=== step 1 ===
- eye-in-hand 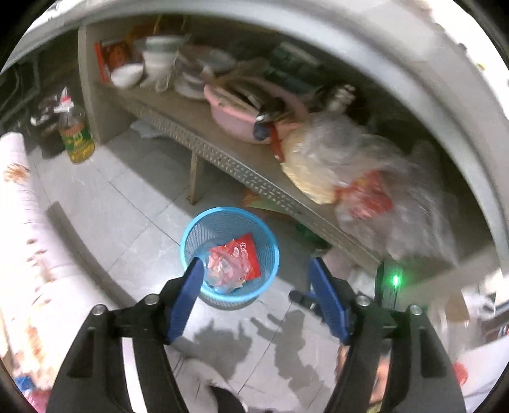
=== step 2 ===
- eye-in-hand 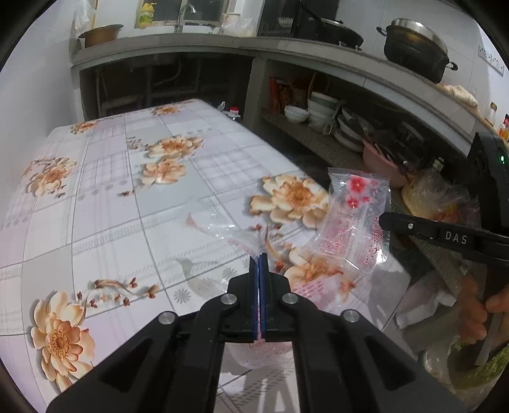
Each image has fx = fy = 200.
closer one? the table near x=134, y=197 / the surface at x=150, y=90 The table near x=134, y=197
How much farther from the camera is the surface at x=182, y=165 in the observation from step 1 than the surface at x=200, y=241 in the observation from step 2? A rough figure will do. 62 cm
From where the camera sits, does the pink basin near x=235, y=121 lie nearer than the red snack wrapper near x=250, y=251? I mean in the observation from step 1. Yes
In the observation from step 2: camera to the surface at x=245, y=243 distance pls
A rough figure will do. 20 cm
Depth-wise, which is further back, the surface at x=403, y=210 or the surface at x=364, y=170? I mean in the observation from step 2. The surface at x=364, y=170
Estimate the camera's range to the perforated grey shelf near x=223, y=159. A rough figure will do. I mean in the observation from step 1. 43 cm
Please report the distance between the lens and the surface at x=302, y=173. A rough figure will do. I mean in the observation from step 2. 32 cm
